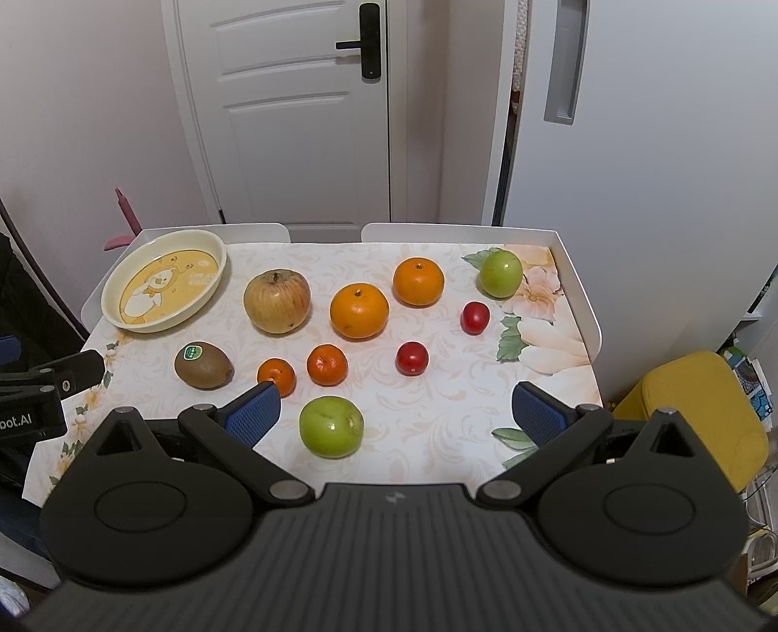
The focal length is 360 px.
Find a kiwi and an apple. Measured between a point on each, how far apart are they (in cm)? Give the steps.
Kiwi: pixel (203, 365), depth ≈ 31.8 cm
Apple: pixel (277, 300), depth ≈ 35.0 cm
Offset in the image plane ≈ 9.6 cm
Depth offset = 35.0 − 31.8 = 3.2 cm
Total distance = √(offset in the image plane² + depth offset²) = √(9.6² + 3.2²) = 10.1 cm
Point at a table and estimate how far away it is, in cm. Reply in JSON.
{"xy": [438, 413], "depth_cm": 32.0}
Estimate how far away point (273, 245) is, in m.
0.500
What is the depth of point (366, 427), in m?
0.312
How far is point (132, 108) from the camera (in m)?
0.839
